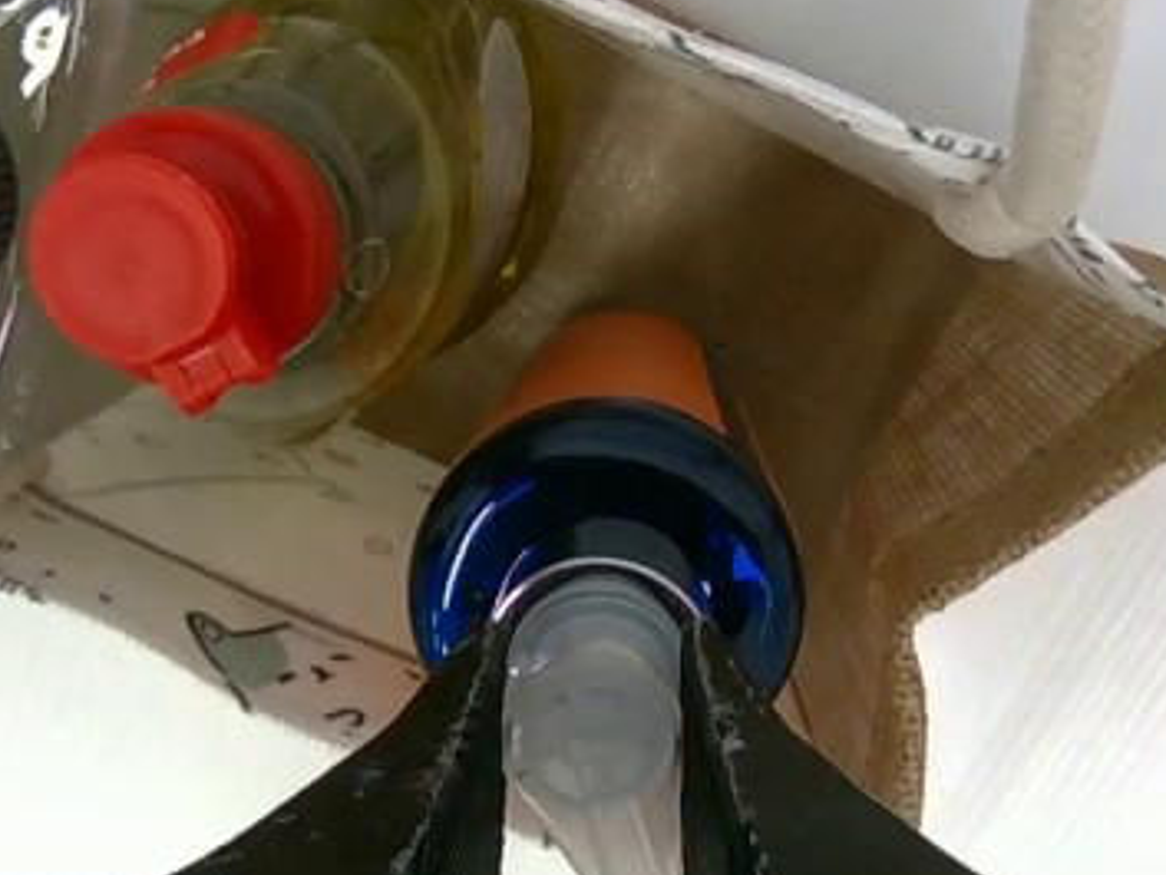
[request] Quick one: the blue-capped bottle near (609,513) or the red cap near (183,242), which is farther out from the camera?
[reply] The blue-capped bottle
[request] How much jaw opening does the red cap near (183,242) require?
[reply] Around 0.029 metres
